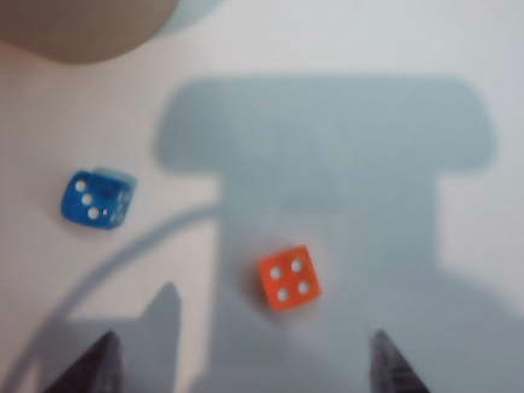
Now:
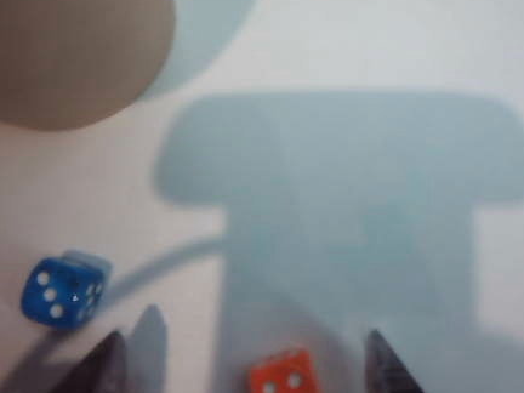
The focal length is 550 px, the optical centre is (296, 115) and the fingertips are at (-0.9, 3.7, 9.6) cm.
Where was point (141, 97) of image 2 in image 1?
[154, 37]
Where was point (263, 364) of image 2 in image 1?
[270, 254]
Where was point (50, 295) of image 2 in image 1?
[87, 200]
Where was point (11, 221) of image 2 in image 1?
[46, 140]
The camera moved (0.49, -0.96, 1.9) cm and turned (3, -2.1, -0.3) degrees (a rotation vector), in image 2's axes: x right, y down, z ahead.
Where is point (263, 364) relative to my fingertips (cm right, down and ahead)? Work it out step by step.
Same point in image 1: (270, 254)
Lens distortion: small
With the camera's turn undone = (270, 254) rotated by (-3, 2.1, 0.3) degrees = (289, 285)
Disparity in y = 285 - 364 = -79 px
Pixels from centre = 285 - 115 = 170 px
Depth = (focal length * move down - pixels from centre * move ahead) / disparity = (550 * (-0.96) - 170 * 1.9) / (-79) = (-528 - 323) / (-79) = -851 / (-79) = 10.8 cm
Right of the camera = (x - centre x) * depth / focal length = (263 - 296) * 10.8 / 550 = -0.6 cm
Down from the camera = (y - centre y) * depth / focal length = (364 - 115) * 10.8 / 550 = 4.9 cm
From the fingertips = (right, down, depth) - fingertips = (-0.6, 4.9, 10.8) - (-0.9, 3.7, 9.6) = (0.3, 1.2, 1.2) cm
Would the fingertips close on that exact spot? maybe
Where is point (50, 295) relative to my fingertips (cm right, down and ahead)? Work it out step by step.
Same point in image 1: (87, 200)
Lens distortion: small
With the camera's turn undone = (87, 200) rotated by (-3, 2.1, 0.3) degrees = (107, 227)
Disparity in y = 227 - 295 = -68 px
Pixels from centre = 227 - 115 = 112 px
Depth = (focal length * move down - pixels from centre * move ahead) / disparity = (550 * (-0.96) - 112 * 1.9) / (-68) = (-528 - 212.8) / (-68) = -740.8 / (-68) = 10.9 cm
Right of the camera = (x - centre x) * depth / focal length = (50 - 296) * 10.9 / 550 = -4.9 cm
Down from the camera = (y - centre y) * depth / focal length = (295 - 115) * 10.9 / 550 = 3.6 cm
From the fingertips = (right, down, depth) - fingertips = (-4.9, 3.6, 10.9) - (-0.9, 3.7, 9.6) = (-4.0, -0.1, 1.3) cm
Would the fingertips close on that exact spot? maybe
